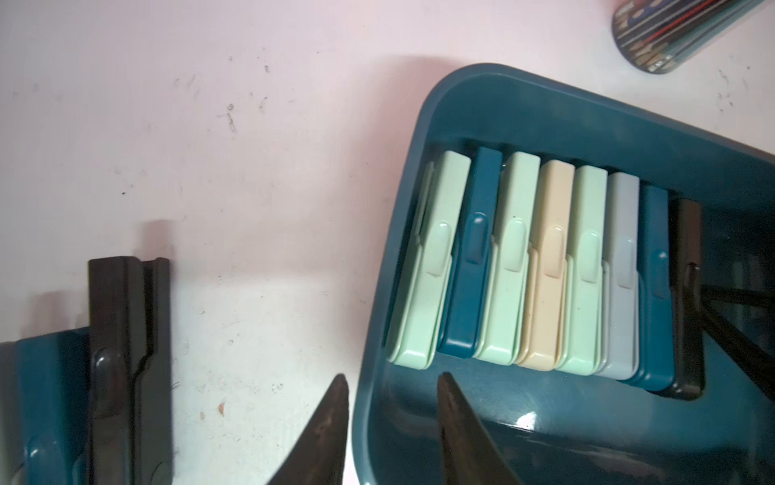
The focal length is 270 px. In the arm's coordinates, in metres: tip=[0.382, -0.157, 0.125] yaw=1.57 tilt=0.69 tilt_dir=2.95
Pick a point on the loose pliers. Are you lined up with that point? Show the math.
Loose pliers: pixel (125, 357)
Where the gripper would land if lowered straight down: (376, 368)
Error right in the image ≈ -0.137 m
Error up in the image ≈ 0.001 m
Image right, in the arm's axes = (cos(yaw), sin(yaw)) = (cos(1.57), sin(1.57)) = (0.001, 1.000)
Image up, in the arm's axes = (-sin(yaw), cos(yaw)) = (-1.000, 0.001)
Move = error right * image right + error up * image up = -0.137 * (0.001, 1.000) + 0.001 * (-1.000, 0.001) = (-0.001, -0.137) m
Goal = tip + move = (0.382, -0.157) + (-0.001, -0.137) = (0.381, -0.294) m
Distance to move = sqrt((-0.001)^2 + (-0.137)^2) = 0.137 m
Lined up (within 0.02 m)? 0.137 >= 0.02, so no
